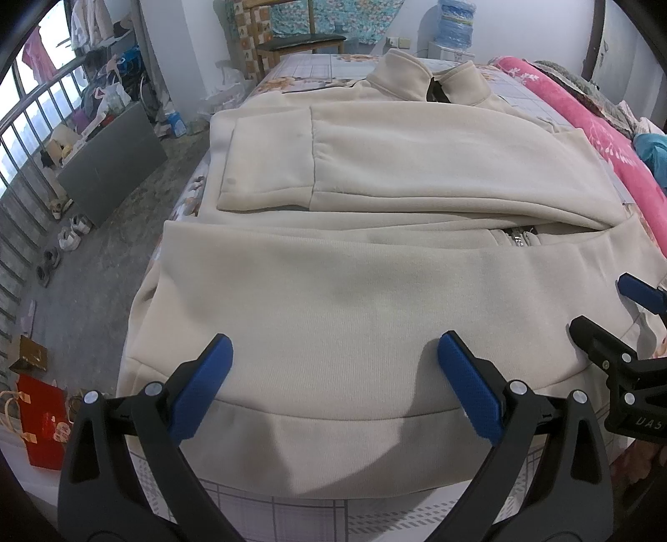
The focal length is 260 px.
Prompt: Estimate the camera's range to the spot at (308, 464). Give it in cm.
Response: 8.3

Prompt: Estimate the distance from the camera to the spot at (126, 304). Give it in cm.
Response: 67.0

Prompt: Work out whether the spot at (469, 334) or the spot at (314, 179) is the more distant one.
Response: spot at (314, 179)

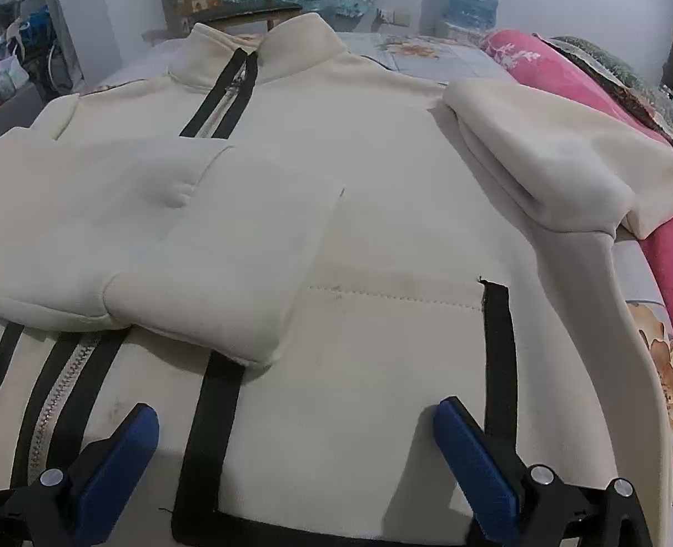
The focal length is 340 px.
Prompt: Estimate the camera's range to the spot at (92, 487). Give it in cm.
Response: 5.3

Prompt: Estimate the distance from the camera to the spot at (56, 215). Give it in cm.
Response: 15.7

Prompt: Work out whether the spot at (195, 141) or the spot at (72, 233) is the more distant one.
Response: spot at (195, 141)

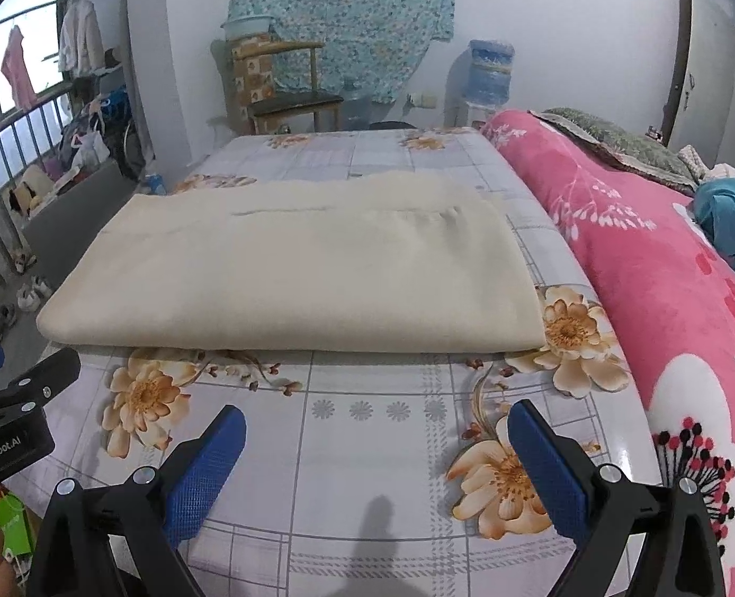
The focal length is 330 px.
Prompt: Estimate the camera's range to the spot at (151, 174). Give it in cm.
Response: 155.0

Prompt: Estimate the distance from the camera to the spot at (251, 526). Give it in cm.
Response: 14.7

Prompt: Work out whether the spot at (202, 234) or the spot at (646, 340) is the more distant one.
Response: spot at (202, 234)

